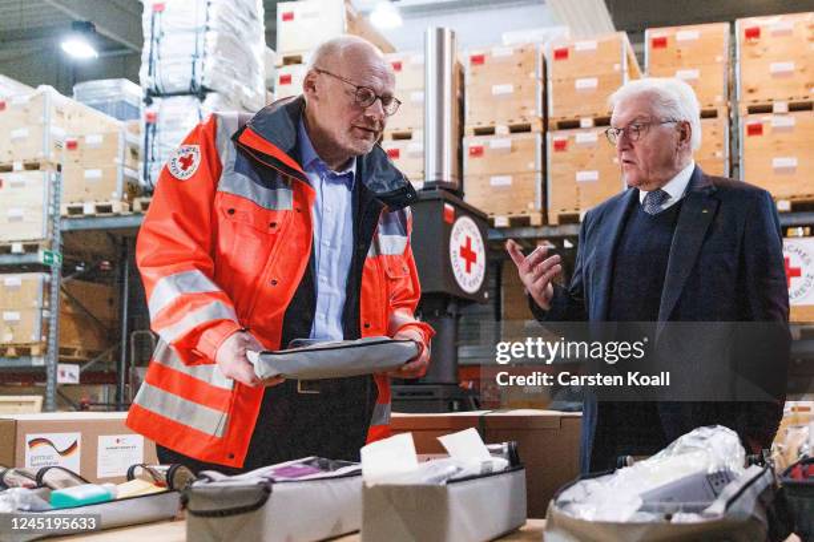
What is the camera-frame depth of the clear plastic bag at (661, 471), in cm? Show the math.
Edges: (568, 515), (739, 439)
Real size across the line of sight ~ 17.9 cm
Apparent size = sqrt((739 - 568)**2 + (515 - 439)**2) = 187 px
Focal length ~ 930 px
Depth = focal length * real size / apparent size = 930 * 17.9 / 187 = 89.0 cm
